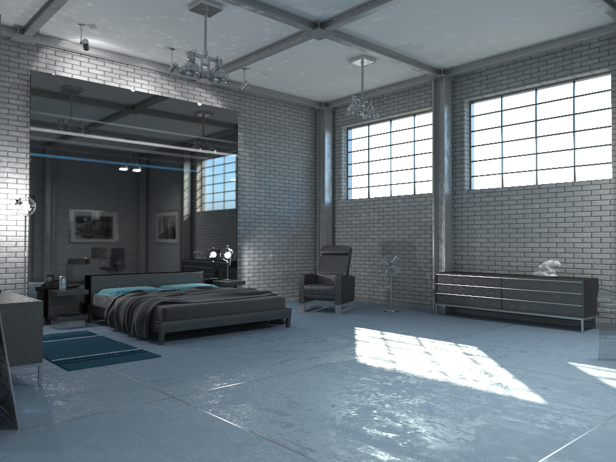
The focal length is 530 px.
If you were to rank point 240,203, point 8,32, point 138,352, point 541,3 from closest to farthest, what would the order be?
point 138,352, point 541,3, point 8,32, point 240,203

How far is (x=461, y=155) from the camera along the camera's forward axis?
878 cm

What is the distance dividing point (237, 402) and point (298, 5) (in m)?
4.71

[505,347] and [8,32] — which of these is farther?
[8,32]

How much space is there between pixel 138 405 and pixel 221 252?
5305 mm

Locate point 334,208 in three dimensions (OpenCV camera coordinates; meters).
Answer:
(0.55, -0.46, 10.95)

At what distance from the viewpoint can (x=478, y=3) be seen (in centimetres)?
635

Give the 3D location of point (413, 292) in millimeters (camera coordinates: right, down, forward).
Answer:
(1870, 1092, 9450)

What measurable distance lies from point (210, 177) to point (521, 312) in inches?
211

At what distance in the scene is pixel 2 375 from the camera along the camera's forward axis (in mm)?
3444

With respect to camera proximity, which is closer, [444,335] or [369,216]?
[444,335]

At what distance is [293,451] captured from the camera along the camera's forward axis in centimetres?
296

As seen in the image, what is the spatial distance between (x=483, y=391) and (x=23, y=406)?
3378 millimetres

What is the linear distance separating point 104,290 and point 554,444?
6212mm

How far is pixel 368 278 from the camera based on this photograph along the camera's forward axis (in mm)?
10246

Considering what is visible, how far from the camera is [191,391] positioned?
4142mm

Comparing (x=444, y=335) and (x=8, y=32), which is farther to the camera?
(x=8, y=32)

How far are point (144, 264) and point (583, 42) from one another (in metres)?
7.17

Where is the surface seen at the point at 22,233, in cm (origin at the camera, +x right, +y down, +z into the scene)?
(-391, 4, 731)

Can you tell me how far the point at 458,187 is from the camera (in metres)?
8.82

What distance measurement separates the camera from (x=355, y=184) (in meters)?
10.8

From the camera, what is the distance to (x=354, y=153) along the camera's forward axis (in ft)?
35.6

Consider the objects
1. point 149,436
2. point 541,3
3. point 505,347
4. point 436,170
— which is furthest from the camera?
point 436,170
